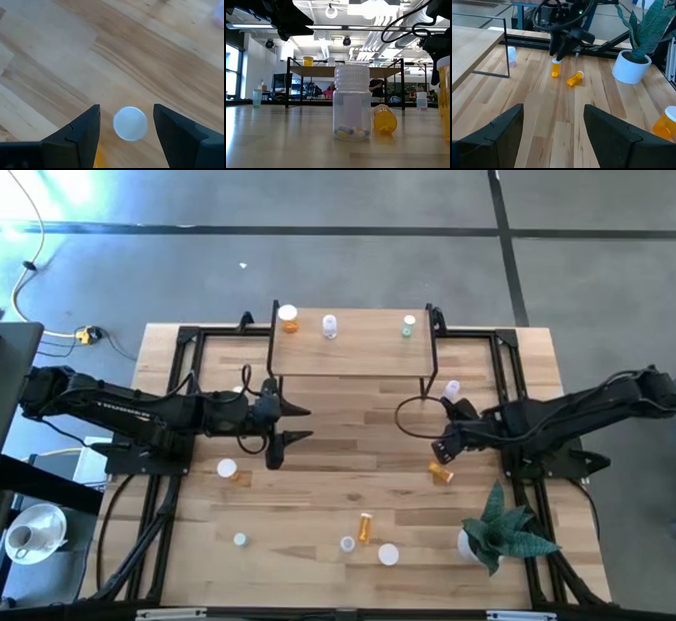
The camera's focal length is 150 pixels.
**Question:** What's the fingertip-to-target distance if the target is the upright orange bottle at (555, 68)? Give it in centimeters. Tell me briefly.
**Answer:** The separation between the fingertips and the upright orange bottle at (555, 68) measures 37.6 centimeters.

